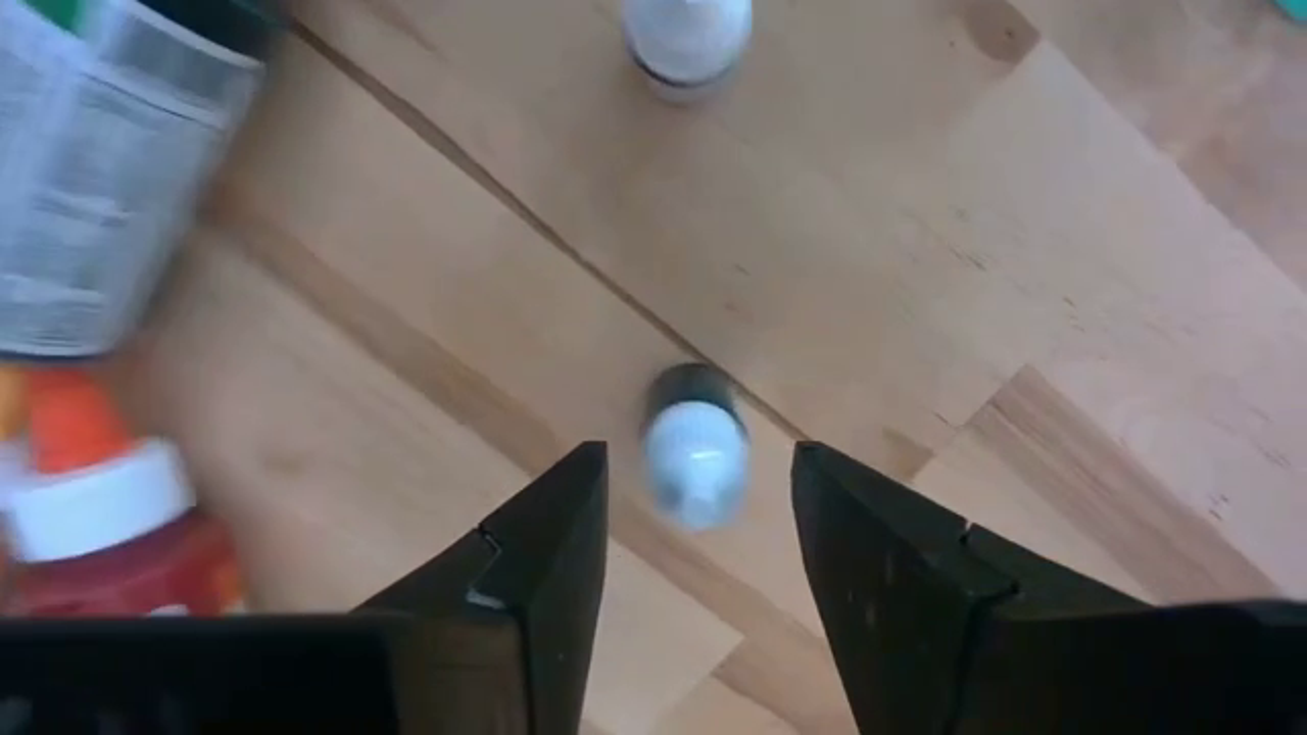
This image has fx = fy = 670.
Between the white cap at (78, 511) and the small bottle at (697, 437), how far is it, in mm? The distance of the small bottle at (697, 437) from the white cap at (78, 511) is about 116 mm.
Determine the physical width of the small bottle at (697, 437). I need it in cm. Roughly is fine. Measured across, the small bottle at (697, 437) comes to 2 cm.
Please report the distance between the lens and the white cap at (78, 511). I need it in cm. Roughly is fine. In camera coordinates, the white cap at (78, 511) has a depth of 12 cm.
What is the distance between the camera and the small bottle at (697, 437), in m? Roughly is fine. The small bottle at (697, 437) lies at roughly 0.11 m from the camera.
